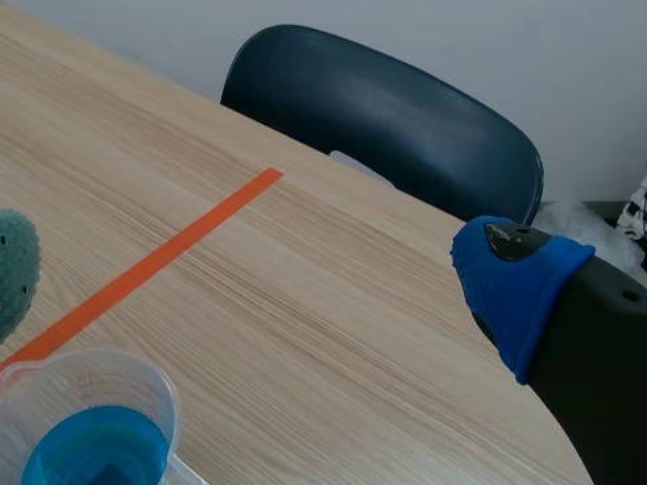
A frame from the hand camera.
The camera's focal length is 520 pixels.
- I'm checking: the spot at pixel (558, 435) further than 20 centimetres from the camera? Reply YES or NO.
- YES
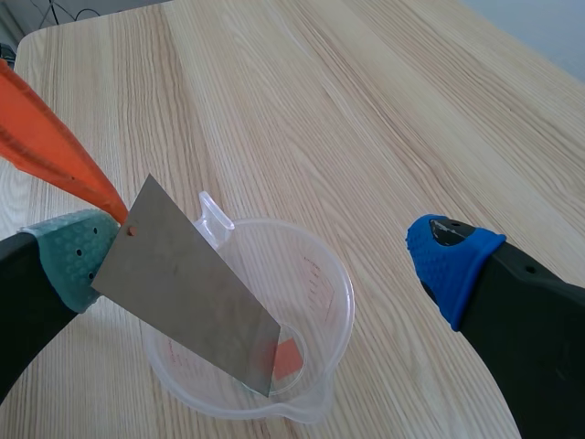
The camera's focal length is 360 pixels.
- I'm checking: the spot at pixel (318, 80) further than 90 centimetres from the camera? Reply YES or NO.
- NO
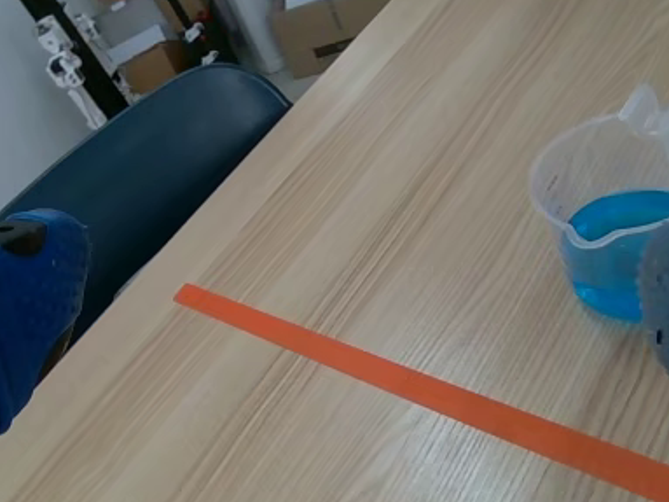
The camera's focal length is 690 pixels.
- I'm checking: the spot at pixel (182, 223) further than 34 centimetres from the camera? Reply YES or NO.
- YES
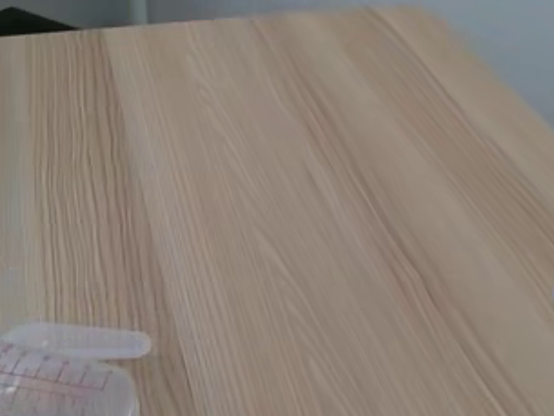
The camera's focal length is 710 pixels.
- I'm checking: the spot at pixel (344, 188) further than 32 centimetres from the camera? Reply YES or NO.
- YES
